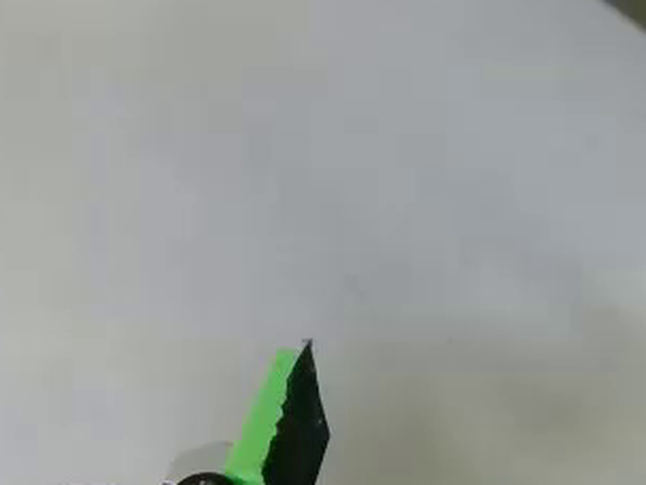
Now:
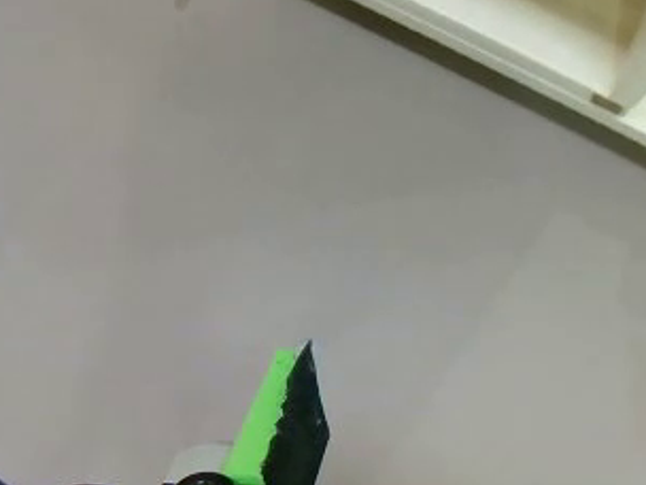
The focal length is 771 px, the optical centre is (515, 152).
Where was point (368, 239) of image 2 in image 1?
[437, 362]
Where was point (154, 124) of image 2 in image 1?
[68, 59]
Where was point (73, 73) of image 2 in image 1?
out of view
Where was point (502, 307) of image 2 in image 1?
out of view
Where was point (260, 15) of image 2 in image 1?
out of view
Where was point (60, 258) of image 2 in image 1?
out of view
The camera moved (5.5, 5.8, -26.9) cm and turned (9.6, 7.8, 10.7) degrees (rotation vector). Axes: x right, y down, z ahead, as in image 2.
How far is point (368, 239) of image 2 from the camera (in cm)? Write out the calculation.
Same point in image 1: (437, 362)
Lens distortion: small
Without the rotation = (437, 362) rotated by (-9.6, -7.8, -10.7) degrees = (378, 537)
Shift in y = 537 - 239 = 298 px
Pixels from centre = 537 - 152 = 385 px
Depth = (focal length * move down - pixels from centre * move ahead) / shift = (771 * 5.8 - 385 * (-26.9)) / 298 = (4471.8 - (-10356.5)) / 298 = 14828.3 / 298 = 49.8 cm
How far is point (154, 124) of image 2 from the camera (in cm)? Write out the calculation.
Same point in image 1: (68, 59)
Lens distortion: too large to triangulate
Depth by eye: about 48.9 cm
